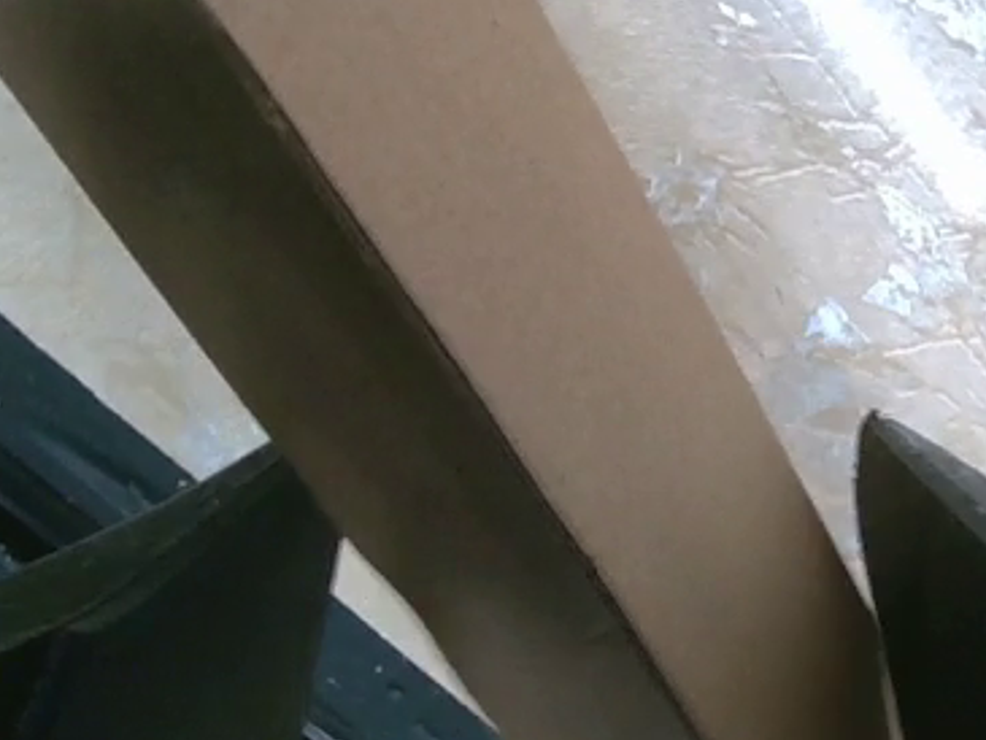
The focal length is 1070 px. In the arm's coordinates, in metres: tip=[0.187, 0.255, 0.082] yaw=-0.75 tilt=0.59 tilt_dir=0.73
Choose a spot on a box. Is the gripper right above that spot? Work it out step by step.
Box: pixel (312, 93)
Where the gripper would land: (597, 438)
Gap right in the image ≈ -0.024 m
Gap up in the image ≈ 0.053 m
Image right, in the arm's axes = (cos(yaw), sin(yaw)) = (cos(-0.75), sin(-0.75)) = (0.732, -0.682)
Image up, in the arm's axes = (-sin(yaw), cos(yaw)) = (0.682, 0.732)
Move = gap right · image right + gap up · image up = -0.024 · (0.732, -0.682) + 0.053 · (0.682, 0.732) = (0.019, 0.055) m
Target = tip + move = (0.187, 0.255) + (0.019, 0.055) = (0.206, 0.310) m
Distance to move = √(0.019² + 0.055²) = 0.058 m
Lined up (within 0.02 m)? 0.058 ≥ 0.02, so no
